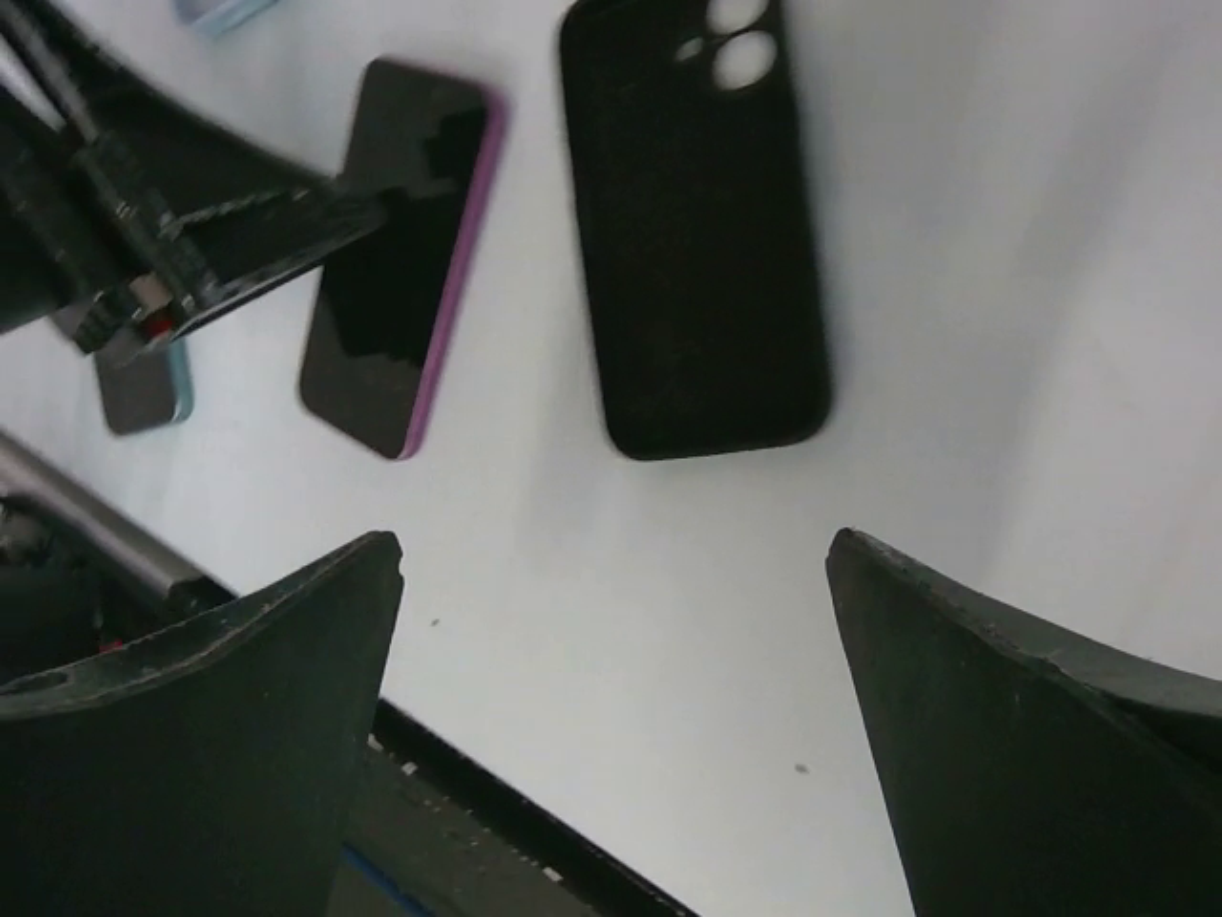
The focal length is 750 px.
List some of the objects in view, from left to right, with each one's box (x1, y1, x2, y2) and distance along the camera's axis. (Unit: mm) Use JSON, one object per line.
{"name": "smartphone with pink edge", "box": [298, 59, 506, 460], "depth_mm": 285}
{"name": "black phone case", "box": [559, 0, 832, 460], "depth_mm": 239}

